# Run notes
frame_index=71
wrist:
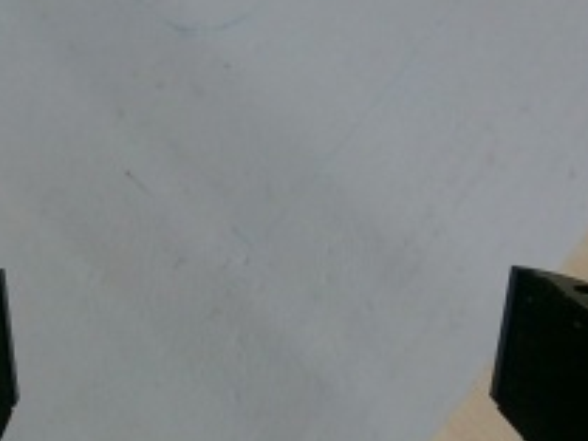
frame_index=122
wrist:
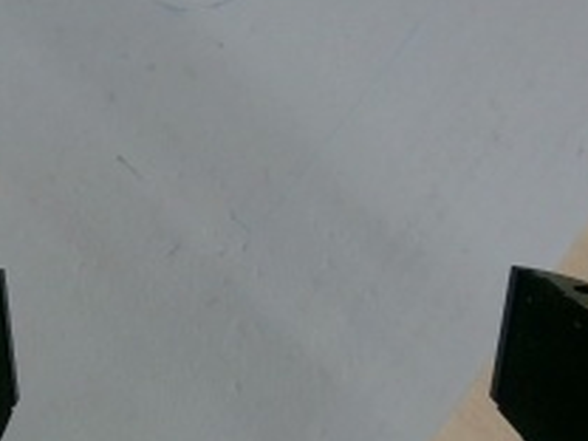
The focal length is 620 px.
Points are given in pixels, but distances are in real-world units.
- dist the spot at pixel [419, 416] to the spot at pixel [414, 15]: 18.4 cm
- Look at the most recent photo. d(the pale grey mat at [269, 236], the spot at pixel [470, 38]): 13.7 cm
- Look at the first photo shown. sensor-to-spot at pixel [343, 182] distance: 29.5 cm
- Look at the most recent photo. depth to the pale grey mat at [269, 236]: 27.1 cm
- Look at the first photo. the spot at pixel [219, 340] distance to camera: 26.8 cm
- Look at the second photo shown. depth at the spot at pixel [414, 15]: 30.6 cm
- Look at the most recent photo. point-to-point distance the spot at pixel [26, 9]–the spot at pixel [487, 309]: 24.4 cm
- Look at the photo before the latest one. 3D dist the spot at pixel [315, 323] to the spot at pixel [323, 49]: 12.8 cm
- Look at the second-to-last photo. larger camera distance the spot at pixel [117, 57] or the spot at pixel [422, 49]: the spot at pixel [422, 49]
